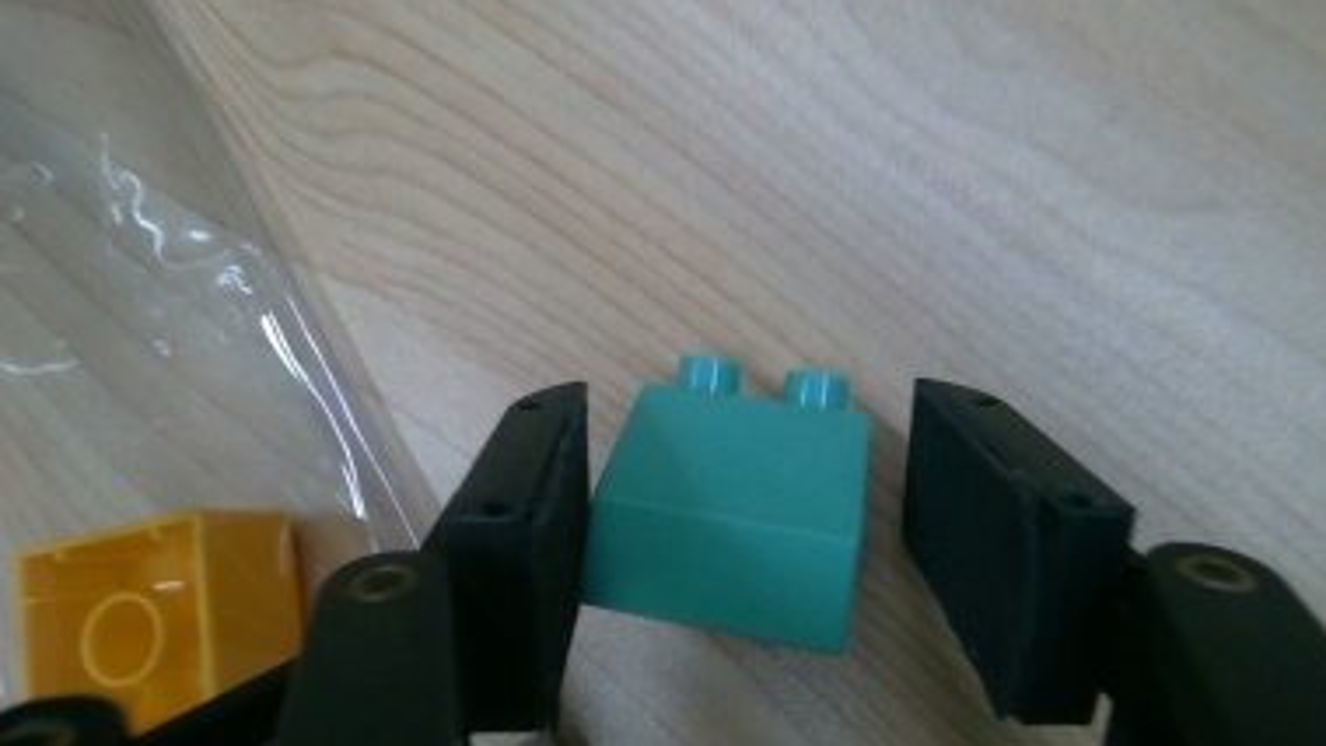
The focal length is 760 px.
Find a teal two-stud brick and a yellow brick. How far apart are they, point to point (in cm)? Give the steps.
Teal two-stud brick: pixel (725, 527), depth ~ 8.7 cm
Yellow brick: pixel (155, 611), depth ~ 10.8 cm
Difference in the image plane ~ 8.2 cm
Depth difference = 10.8 - 8.7 = 2.1 cm
Total distance = sqrt(difference in the image plane**2 + depth difference**2) = sqrt(8.2**2 + 2.1**2) = 8.5 cm
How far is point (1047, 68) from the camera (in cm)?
11.9
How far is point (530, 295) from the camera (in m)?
0.129
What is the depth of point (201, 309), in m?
0.140
